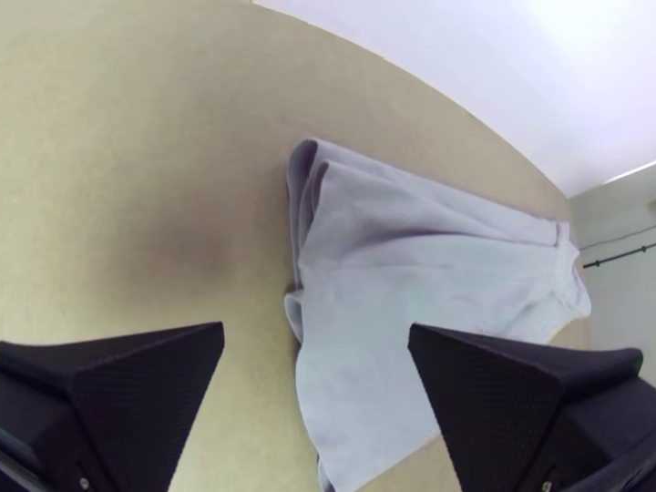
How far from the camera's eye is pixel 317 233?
179 millimetres

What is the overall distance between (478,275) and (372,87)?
0.640 feet

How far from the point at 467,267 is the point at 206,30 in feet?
0.90

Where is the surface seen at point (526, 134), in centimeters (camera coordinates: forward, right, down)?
(48.4, 37.7, -21.2)

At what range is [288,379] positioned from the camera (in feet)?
0.51

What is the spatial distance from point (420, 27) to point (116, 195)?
13.06 inches

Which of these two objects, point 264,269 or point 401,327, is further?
point 401,327

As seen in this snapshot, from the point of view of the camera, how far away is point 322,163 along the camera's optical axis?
18.9cm

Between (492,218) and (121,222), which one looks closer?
(121,222)

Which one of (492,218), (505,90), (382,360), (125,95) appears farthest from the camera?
(505,90)

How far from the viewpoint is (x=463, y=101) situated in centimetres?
39.4

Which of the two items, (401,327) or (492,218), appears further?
(492,218)

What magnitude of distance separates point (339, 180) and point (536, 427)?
0.16m

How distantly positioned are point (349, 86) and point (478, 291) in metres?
0.21

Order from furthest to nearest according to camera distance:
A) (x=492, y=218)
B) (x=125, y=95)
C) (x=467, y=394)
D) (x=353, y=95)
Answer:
(x=492, y=218)
(x=353, y=95)
(x=125, y=95)
(x=467, y=394)

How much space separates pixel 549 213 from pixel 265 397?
0.66 meters

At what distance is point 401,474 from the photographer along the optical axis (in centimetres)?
18.0

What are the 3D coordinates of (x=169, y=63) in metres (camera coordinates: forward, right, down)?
(0.156, -0.099, -0.116)

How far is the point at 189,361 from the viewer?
78mm

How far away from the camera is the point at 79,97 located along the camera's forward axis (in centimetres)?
11.9

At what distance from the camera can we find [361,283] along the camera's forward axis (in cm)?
19.0

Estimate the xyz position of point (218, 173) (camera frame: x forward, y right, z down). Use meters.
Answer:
(0.161, -0.059, -0.040)

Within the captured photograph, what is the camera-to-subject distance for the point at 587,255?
1292 mm
